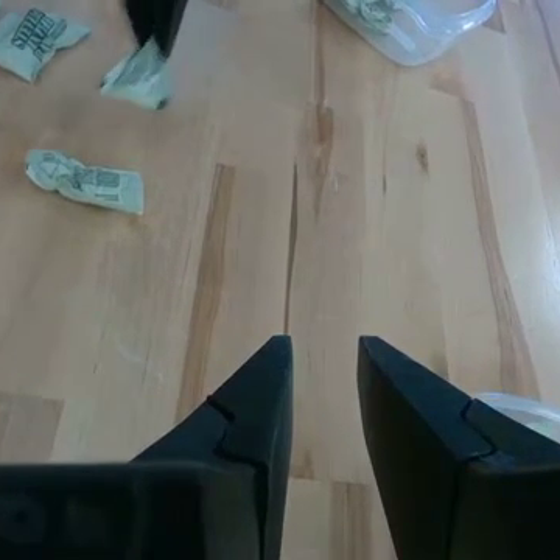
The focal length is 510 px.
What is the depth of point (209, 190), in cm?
26.2
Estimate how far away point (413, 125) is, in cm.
33.2
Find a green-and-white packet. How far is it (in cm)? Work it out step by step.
Position in the image: (106, 187)
Edges: (27, 166), (143, 196)
Apparent size = √((143 − 27)² + (196 − 166)²) = 120 px
Physical size ≈ 5.2 cm
Distance from the camera = focal length × physical size ÷ apparent size = 510 × 5.2 ÷ 120 = 22.1 cm
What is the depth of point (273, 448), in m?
0.066
